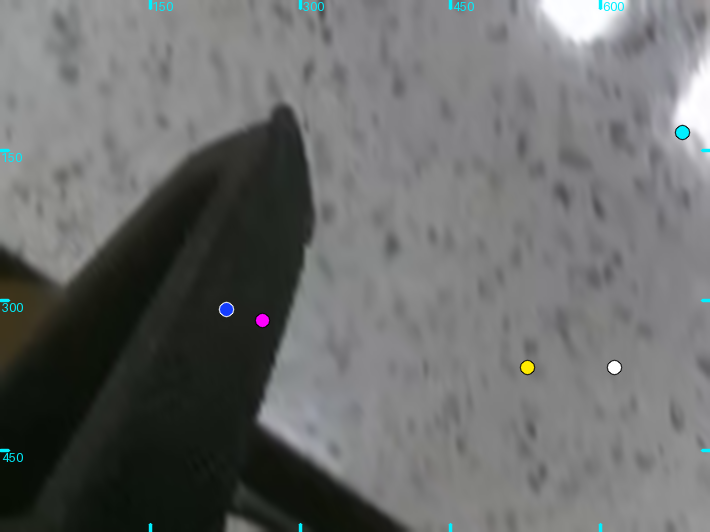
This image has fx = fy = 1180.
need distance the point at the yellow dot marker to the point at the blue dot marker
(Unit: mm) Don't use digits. one hundred three millimetres
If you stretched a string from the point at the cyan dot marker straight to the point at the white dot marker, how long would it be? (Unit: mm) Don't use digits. forty-eight millimetres
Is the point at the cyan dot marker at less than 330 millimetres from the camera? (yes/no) yes
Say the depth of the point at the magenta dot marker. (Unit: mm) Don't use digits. one hundred twenty-three millimetres
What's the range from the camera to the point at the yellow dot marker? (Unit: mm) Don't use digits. two hundred eight millimetres
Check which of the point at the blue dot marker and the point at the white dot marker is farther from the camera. the point at the white dot marker
